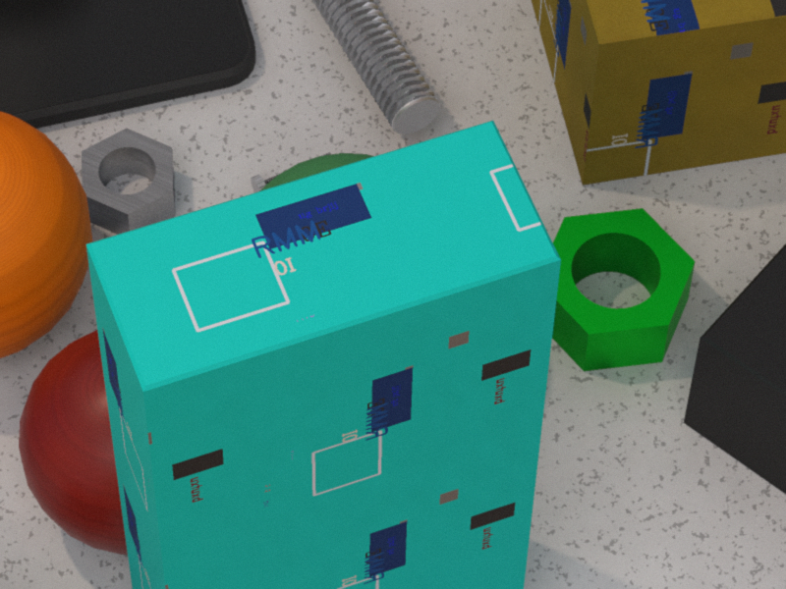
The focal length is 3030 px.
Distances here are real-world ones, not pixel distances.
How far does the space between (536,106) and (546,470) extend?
12.1 centimetres

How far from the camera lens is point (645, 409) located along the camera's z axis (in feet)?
2.74

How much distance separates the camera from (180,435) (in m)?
0.65

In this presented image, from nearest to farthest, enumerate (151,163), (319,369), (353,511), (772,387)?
1. (319,369)
2. (353,511)
3. (772,387)
4. (151,163)

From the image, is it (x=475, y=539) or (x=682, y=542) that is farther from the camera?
(x=682, y=542)

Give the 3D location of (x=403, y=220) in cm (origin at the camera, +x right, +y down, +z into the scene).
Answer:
(0.2, -1.6, 64.8)

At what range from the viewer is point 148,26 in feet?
2.92

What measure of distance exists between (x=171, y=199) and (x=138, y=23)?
6.4 cm

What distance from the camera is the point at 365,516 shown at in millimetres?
711

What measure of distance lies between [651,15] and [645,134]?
4.8 cm

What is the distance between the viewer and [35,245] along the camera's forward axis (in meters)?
0.80

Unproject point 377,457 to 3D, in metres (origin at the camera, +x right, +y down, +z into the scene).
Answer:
(-0.003, 0.037, 0.688)

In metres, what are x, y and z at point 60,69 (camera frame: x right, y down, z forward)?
(-0.097, -0.066, 0.883)

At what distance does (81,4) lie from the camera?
0.90 meters

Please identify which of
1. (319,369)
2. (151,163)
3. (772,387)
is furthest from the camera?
(151,163)

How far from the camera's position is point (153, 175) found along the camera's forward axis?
868mm

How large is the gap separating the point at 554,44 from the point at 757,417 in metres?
0.14

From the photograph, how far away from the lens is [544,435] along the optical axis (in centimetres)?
83.0

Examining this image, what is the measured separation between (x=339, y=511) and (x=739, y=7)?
20.4 centimetres

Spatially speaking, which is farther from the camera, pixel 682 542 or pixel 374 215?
pixel 682 542

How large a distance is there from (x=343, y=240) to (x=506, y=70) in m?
0.26

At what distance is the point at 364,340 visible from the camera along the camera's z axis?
0.64 m

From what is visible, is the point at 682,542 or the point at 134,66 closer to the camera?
the point at 682,542
